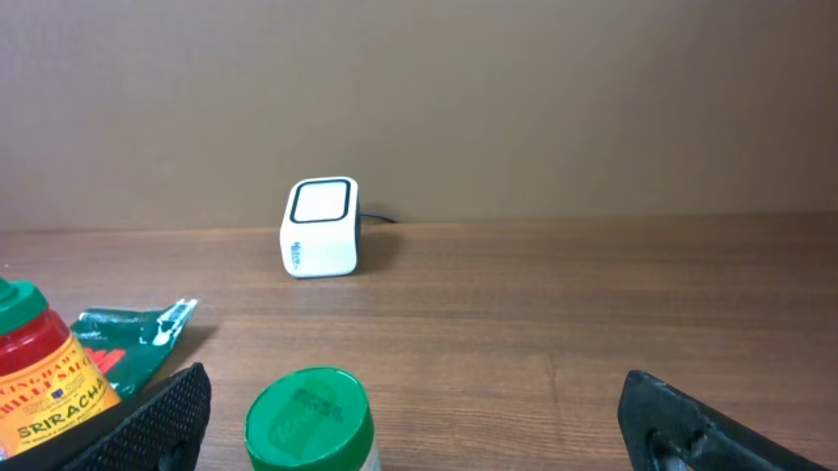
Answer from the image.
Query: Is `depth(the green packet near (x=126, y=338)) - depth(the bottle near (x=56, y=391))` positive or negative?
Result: positive
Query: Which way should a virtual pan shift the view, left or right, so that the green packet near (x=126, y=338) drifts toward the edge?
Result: right
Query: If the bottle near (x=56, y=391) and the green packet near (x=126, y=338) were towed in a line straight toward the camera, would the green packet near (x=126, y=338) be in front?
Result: no
